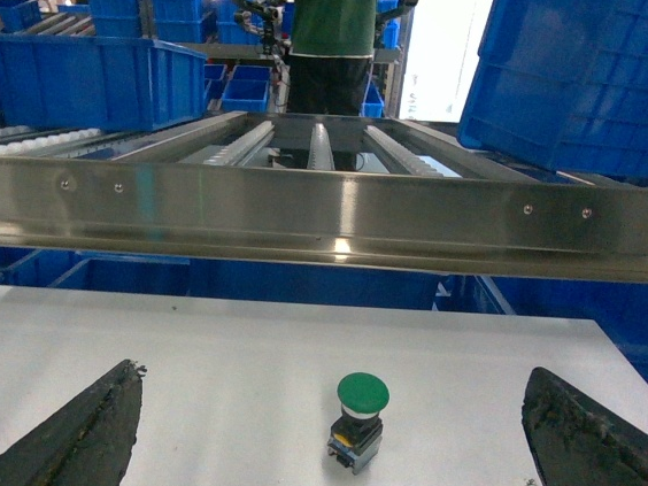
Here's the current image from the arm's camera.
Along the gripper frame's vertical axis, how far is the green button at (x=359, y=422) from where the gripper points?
down by 19.2 cm
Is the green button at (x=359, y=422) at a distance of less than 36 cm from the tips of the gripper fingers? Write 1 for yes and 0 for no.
1
